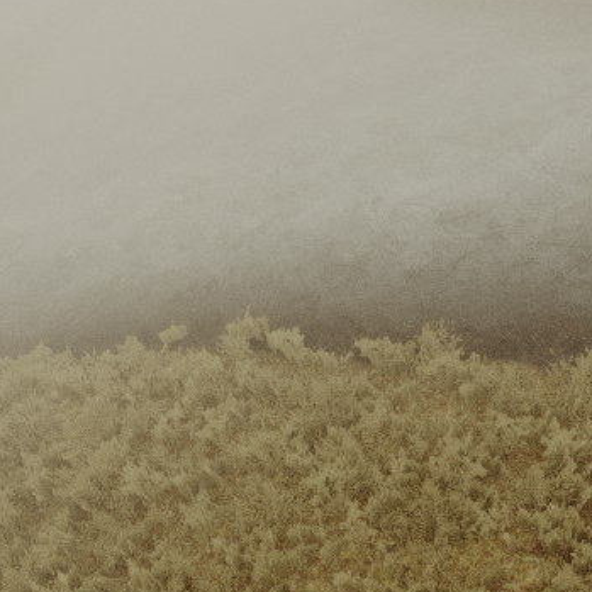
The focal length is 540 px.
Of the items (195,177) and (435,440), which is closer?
(435,440)

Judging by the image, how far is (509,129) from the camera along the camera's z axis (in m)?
12.1

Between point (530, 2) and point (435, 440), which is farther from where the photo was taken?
point (530, 2)

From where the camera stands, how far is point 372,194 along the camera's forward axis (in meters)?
11.2

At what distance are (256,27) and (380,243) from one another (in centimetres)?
2442

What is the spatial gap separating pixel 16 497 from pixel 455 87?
1401cm

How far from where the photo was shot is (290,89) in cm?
1880

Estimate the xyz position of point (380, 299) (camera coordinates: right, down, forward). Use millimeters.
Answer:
(1292, 64, 8272)

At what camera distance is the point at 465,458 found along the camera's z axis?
509 centimetres

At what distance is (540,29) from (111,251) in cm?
1441

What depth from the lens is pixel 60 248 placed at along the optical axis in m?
12.9

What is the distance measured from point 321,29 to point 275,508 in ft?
79.4

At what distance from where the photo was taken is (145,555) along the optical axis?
17.7 feet

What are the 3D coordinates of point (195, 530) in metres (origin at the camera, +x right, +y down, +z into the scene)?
(-1.08, 2.54, 5.77)

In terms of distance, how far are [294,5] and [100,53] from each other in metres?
13.9

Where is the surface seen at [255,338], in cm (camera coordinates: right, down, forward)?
(-62, 66, 822)

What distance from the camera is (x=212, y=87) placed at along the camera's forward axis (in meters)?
21.6

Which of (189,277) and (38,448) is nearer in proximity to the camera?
(38,448)

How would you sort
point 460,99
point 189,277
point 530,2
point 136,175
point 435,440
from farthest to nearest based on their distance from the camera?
point 530,2 > point 136,175 > point 460,99 > point 189,277 > point 435,440

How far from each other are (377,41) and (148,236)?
44.3 ft

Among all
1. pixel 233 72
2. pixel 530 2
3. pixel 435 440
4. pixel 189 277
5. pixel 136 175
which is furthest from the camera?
pixel 233 72
